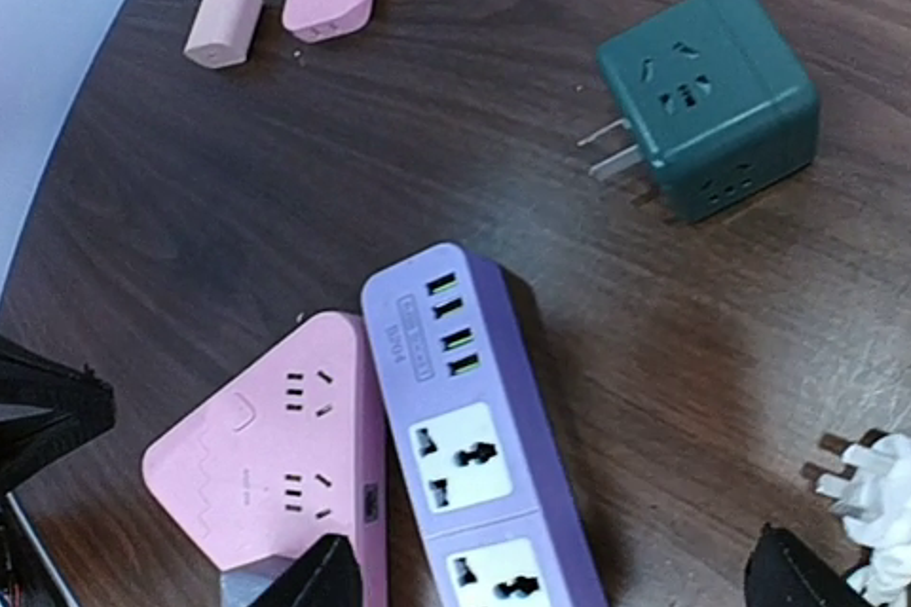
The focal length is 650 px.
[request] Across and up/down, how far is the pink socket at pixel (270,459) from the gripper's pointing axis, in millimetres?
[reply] 115 mm left, 95 mm down
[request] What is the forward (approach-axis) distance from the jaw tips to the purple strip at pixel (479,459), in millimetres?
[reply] 101 mm
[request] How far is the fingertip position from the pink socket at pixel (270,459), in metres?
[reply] 0.188 m
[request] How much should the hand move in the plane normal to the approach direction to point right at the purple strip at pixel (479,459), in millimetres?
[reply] 25 mm left, 73 mm down
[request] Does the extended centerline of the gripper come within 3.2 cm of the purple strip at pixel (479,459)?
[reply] no
